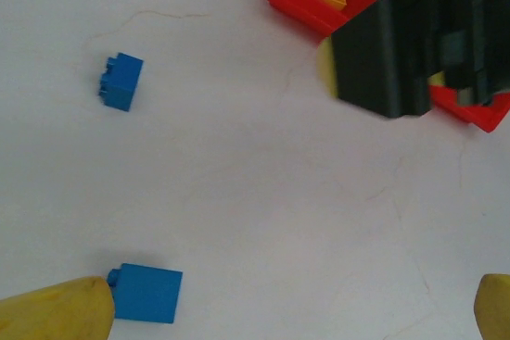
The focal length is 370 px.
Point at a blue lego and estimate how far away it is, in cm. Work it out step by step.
Pixel: (145, 293)
Opposite edges: (137, 319), (146, 267)
Apparent size = √((146 − 137)² + (319 − 267)²) = 53 px
True size ≈ 3.0 cm
Distance = focal length × true size / apparent size = 370 × 3.0 / 53 = 20.9 cm
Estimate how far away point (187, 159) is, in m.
0.304
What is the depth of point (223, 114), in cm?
33.8
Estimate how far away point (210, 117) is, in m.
0.329
